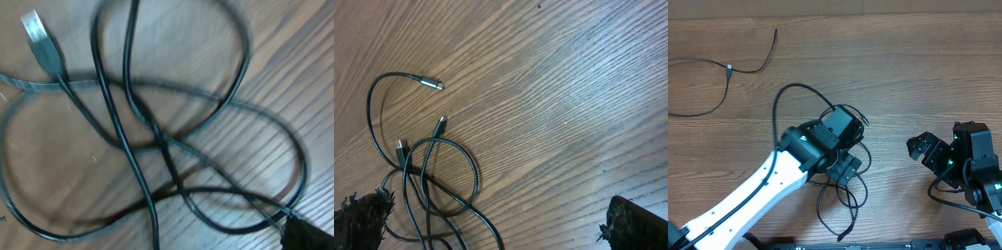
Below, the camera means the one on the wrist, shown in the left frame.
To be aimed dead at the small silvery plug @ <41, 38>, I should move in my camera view up.
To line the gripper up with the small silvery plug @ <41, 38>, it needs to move 6.2 cm to the left.
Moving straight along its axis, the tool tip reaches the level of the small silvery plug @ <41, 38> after 15.5 cm.
